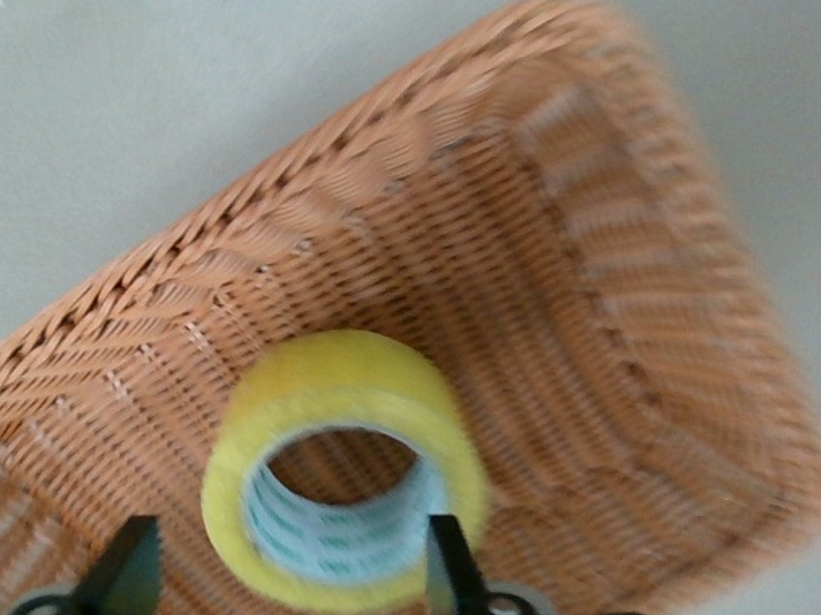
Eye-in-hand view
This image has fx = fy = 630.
If the tape were picked up and set down at the brown basket at (509, 212), it would have traveled across the image to the right.
the on-screen vertical direction for getting the tape to the brown basket at (509, 212) is up
